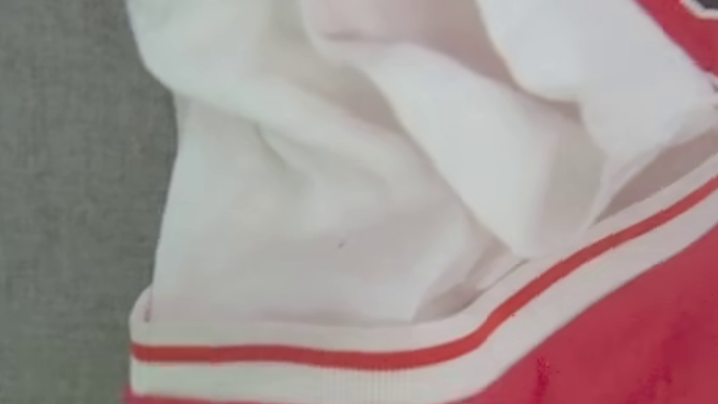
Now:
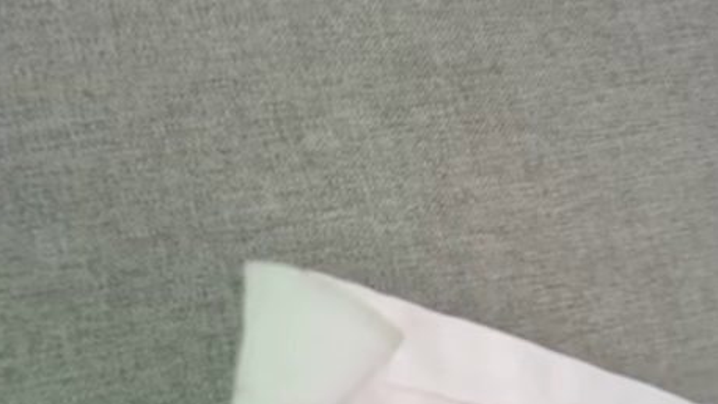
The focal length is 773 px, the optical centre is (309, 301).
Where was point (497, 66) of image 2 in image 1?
out of view
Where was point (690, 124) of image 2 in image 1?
out of view
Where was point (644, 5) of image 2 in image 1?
out of view
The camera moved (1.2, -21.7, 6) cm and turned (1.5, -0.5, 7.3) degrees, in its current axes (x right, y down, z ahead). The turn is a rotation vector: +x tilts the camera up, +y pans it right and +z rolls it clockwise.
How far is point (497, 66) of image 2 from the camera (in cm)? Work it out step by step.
Same point in image 1: out of view, so can't triangulate
Depth by eye: about 15.6 cm
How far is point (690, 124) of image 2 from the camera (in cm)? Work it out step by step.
Same point in image 1: out of view, so can't triangulate
Depth by eye: about 16.4 cm
